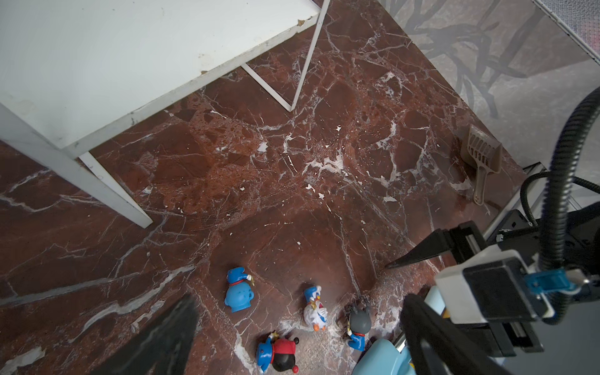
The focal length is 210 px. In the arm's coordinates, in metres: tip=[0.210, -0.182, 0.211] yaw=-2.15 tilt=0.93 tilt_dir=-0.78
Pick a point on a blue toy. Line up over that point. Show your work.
Blue toy: at (240, 294)
Spot straight below the gripper: (255, 297)
Offset right in the picture: about -0.019 m
Offset up in the picture: about 0.004 m
Picture right, in the arm's axes = (cos(yaw), sin(yaw)) = (cos(-2.15), sin(-2.15)) = (-0.547, -0.837)
Picture up, in the arm's axes = (-sin(yaw), cos(yaw)) = (0.837, -0.547)
Move = offset right * picture right + offset up * picture up = -0.019 * (-0.547, -0.837) + 0.004 * (0.837, -0.547) = (0.014, 0.014) m
New position = tip + move = (0.210, -0.182) + (0.014, 0.014) = (0.224, -0.168) m
Length of the move = sqrt(0.014^2 + 0.014^2) = 0.01980 m
Lined up before the move (within 0.02 m)? 0.01980 < 0.02, so yes
